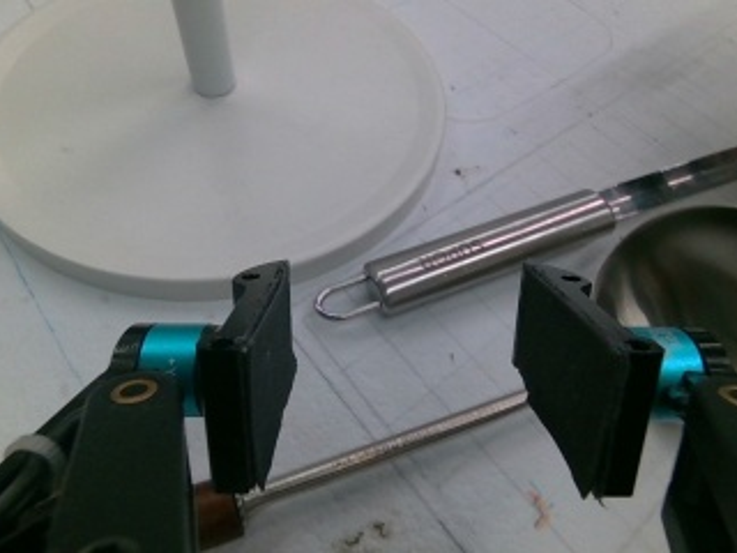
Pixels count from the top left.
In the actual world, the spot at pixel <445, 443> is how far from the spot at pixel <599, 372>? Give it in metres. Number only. 0.093
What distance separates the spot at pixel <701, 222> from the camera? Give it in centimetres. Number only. 15.8
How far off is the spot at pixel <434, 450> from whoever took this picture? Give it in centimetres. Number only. 15.9
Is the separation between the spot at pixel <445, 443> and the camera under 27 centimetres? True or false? True
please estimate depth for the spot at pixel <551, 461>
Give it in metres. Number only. 0.161
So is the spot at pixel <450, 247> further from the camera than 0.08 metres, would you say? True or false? True
